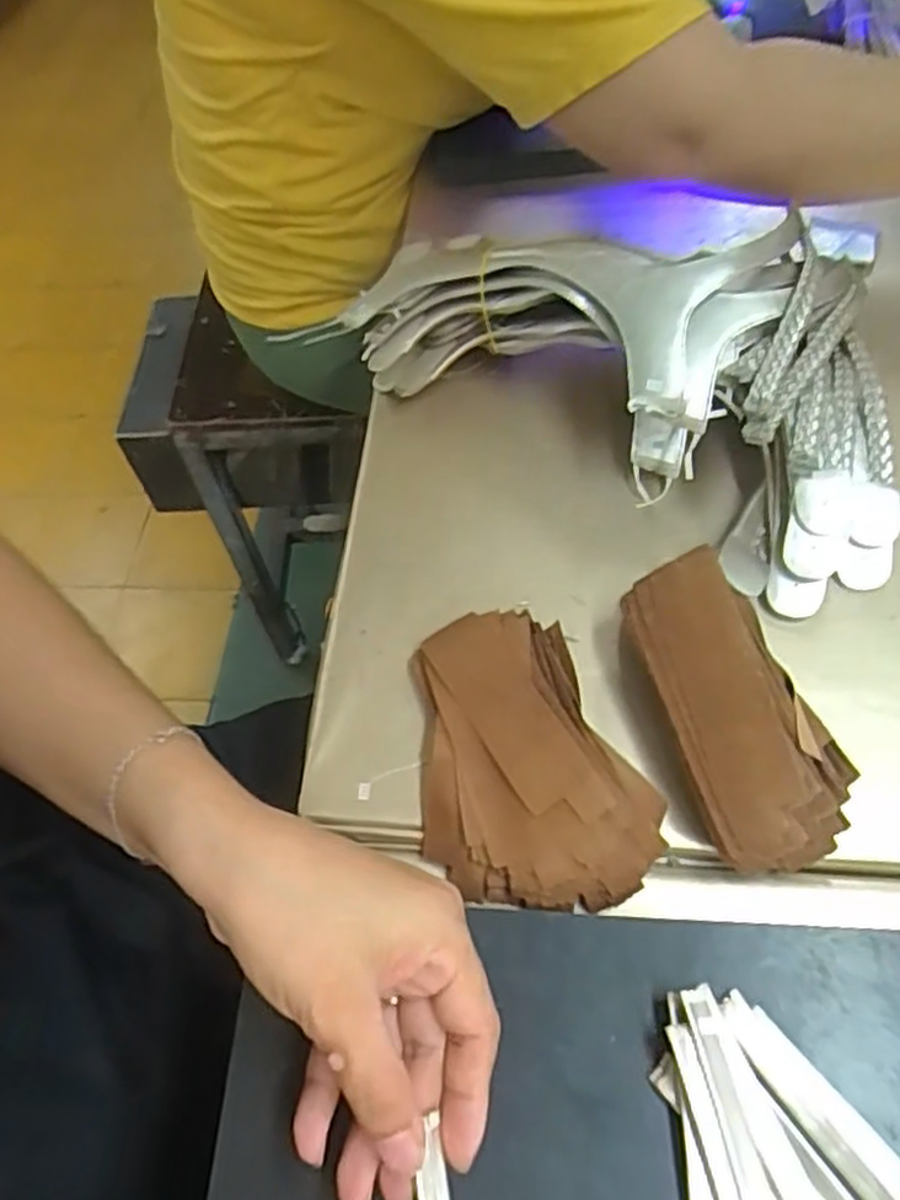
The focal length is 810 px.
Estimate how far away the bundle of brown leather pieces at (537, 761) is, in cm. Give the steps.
Edges: (526, 612), (526, 908)
Physical span ≈ 13.0 cm
Span in the image = 908 - 612 = 296 px
Depth = focal length · physical span / span in the image = 810 · 13.0 / 296 = 35.6 cm
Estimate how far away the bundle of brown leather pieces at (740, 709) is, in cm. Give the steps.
Edges: (643, 577), (820, 861)
Physical span ≈ 14.5 cm
Span in the image = √((820 - 643)² + (861 - 577)²) = 335 px
Depth = focal length · physical span / span in the image = 810 · 14.5 / 335 = 35.1 cm
